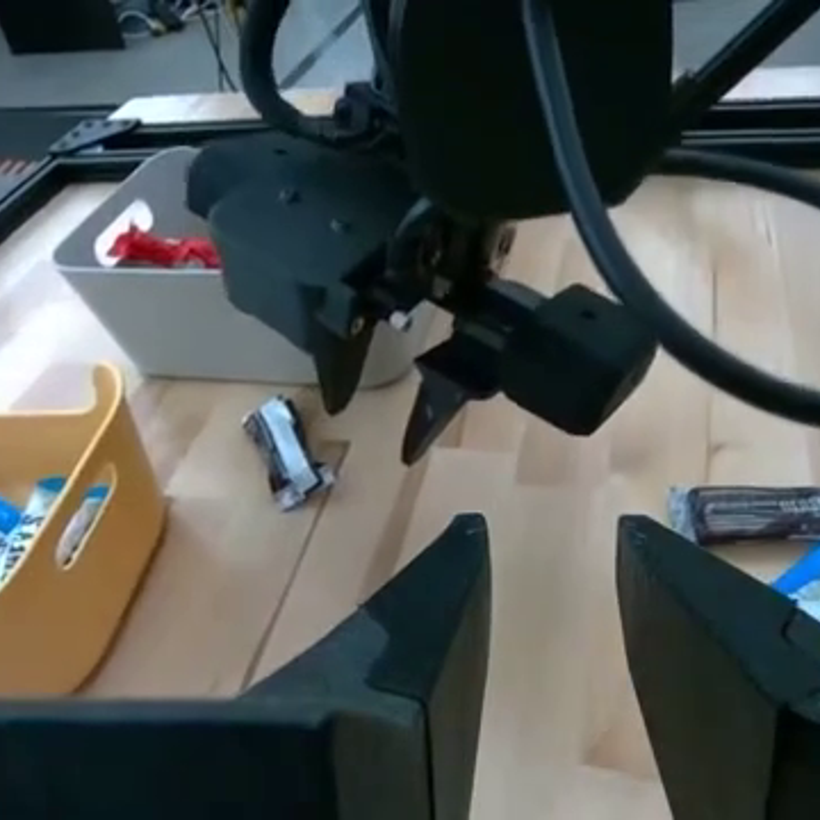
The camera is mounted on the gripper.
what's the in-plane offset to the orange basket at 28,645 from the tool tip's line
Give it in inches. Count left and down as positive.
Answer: +6.9, +4.4
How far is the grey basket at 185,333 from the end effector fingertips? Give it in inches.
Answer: 13.5
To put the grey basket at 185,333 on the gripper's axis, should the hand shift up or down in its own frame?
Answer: down
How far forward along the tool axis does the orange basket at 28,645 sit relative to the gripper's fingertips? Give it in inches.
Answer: 4.7
